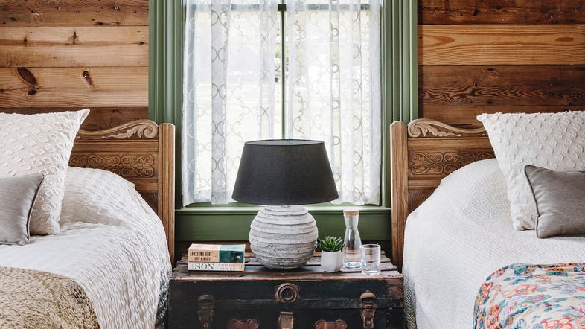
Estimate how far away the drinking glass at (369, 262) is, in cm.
231.2
